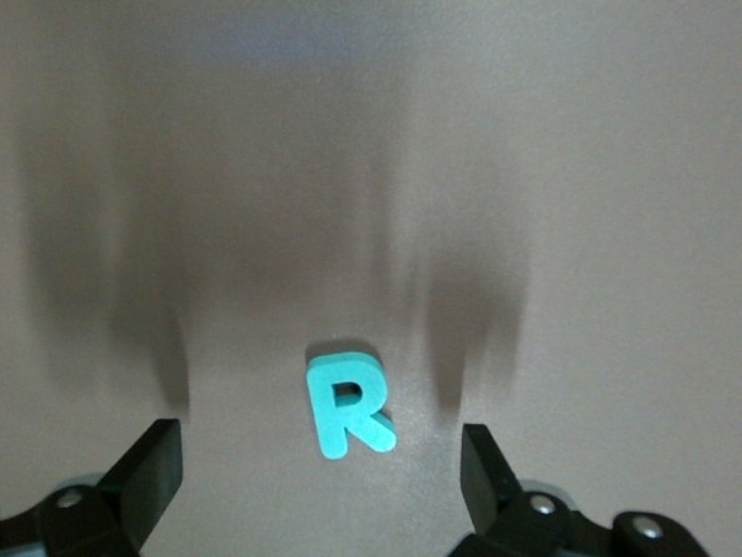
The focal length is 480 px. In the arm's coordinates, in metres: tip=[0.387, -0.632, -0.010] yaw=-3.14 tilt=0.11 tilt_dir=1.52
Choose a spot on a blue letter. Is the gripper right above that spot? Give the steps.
Blue letter: pixel (353, 412)
Where the gripper would land: (322, 447)
Error right in the picture ~ 0.011 m
Error up in the picture ~ 0.017 m
Picture right, in the arm's axes = (cos(yaw), sin(yaw)) = (cos(-3.14), sin(-3.14)) = (-1.000, -0.002)
Picture up, in the arm's axes = (-sin(yaw), cos(yaw)) = (0.002, -1.000)
Move = error right * picture right + error up * picture up = 0.011 * (-1.000, -0.002) + 0.017 * (0.002, -1.000) = (-0.011, -0.017) m
Target = tip + move = (0.387, -0.632) + (-0.011, -0.017) = (0.376, -0.649) m
Length of the move = sqrt((-0.011)**2 + (-0.017)**2) = 0.02025 m
Lined up (within 0.02 m)? 0.02025 >= 0.02, so no
